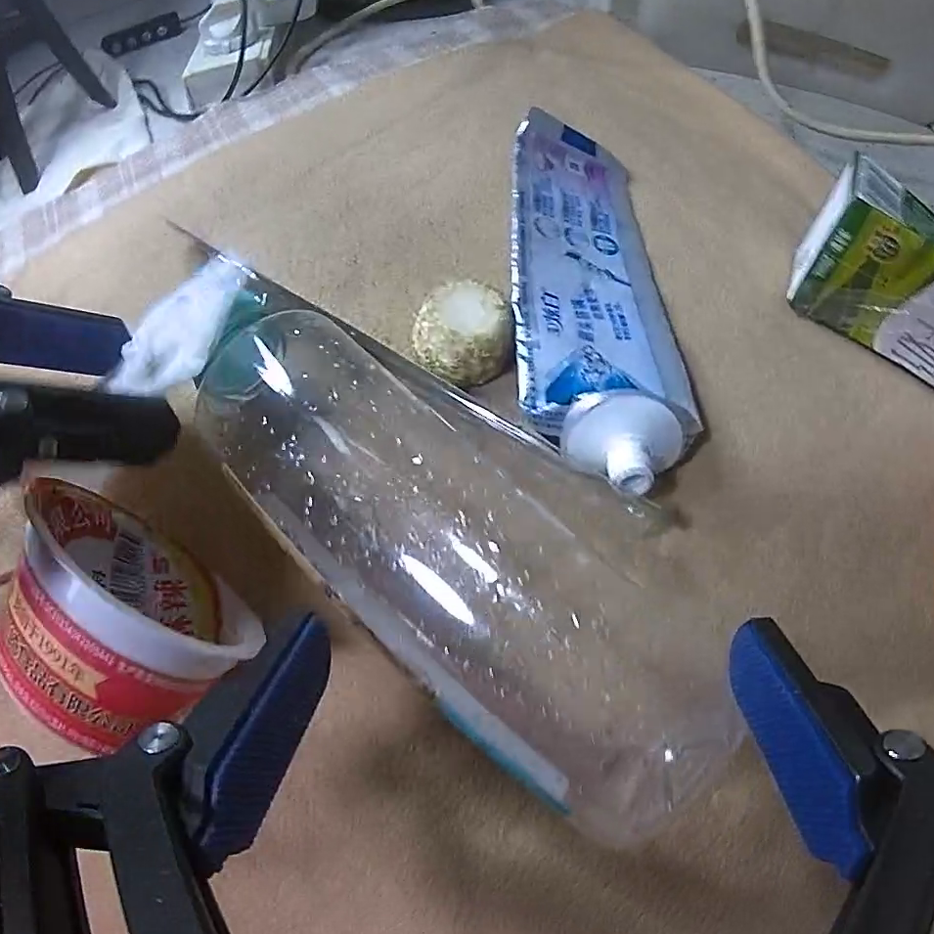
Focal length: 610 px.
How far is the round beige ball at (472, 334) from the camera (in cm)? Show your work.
Actual size ≈ 3.4 cm
Edges: (420, 308), (511, 354)
Size in the image = √((511 − 420)² + (354 − 308)²) = 102 px
Distance = focal length × actual size / size in the image = 610 × 3.4 / 102 = 20.3 cm
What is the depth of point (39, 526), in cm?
10.0
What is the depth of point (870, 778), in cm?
6.3
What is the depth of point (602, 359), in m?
0.199
